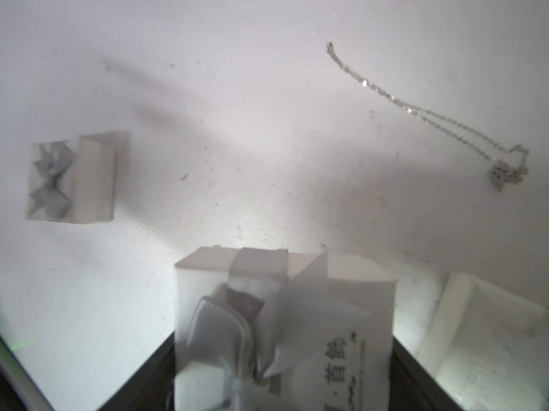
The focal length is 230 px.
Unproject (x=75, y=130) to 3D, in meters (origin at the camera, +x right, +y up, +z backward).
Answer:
(-0.228, 0.080, -0.269)

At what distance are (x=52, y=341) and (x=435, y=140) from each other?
419mm

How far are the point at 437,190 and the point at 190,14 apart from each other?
0.256 metres

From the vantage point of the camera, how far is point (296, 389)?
7.9 centimetres

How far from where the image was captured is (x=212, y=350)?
7.7cm

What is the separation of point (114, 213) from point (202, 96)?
0.476ft

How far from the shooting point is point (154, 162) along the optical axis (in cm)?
22.7

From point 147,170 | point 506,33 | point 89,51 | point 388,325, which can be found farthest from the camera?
point 89,51

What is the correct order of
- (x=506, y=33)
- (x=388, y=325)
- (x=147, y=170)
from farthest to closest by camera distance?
(x=147, y=170) → (x=506, y=33) → (x=388, y=325)

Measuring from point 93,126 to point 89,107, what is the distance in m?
0.022

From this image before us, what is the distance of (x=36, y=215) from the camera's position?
0.736 ft

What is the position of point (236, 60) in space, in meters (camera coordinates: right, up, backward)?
(-0.033, 0.118, -0.201)

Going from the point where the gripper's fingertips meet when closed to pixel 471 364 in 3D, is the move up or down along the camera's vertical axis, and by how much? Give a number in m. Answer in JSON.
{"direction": "down", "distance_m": 0.025}

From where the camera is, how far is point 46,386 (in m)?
0.270

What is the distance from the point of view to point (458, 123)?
146mm

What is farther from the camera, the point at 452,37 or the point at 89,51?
the point at 89,51

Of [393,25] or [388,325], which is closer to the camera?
[388,325]

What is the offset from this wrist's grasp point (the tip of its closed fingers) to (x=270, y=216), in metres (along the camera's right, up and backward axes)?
(-0.006, 0.041, -0.088)

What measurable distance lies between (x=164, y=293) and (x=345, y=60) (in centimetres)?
24.0

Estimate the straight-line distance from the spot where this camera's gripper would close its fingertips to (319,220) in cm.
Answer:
9.1

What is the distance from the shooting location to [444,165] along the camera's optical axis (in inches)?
5.83

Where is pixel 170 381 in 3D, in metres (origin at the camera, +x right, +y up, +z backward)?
(-0.035, -0.055, -0.078)

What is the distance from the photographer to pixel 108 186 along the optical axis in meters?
0.239

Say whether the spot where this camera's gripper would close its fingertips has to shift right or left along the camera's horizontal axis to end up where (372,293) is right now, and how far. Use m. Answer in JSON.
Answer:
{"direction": "right", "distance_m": 0.029}

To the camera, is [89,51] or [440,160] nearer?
[440,160]

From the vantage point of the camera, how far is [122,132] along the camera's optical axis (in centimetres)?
24.3

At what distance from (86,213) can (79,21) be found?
0.223 meters
